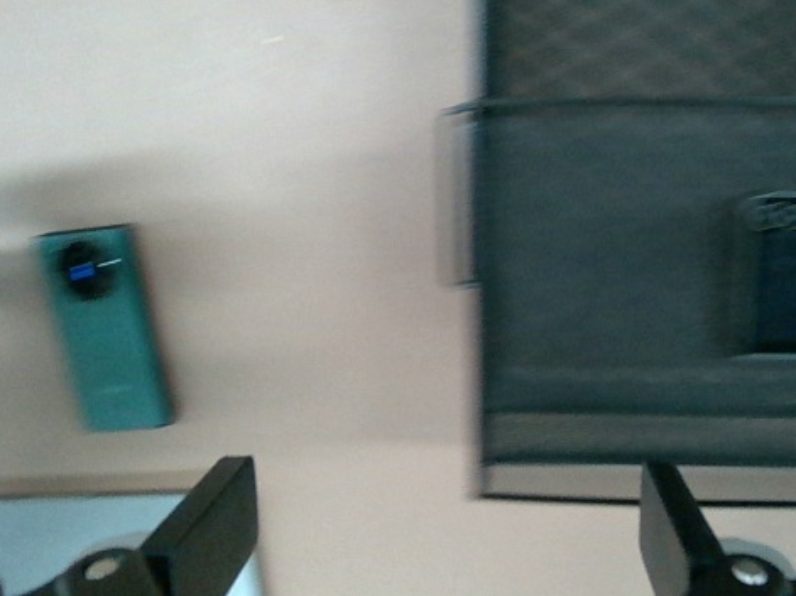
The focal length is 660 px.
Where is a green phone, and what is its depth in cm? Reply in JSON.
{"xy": [105, 328], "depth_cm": 47.5}
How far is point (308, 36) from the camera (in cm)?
44.1
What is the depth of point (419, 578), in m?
0.517
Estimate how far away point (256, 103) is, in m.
0.452
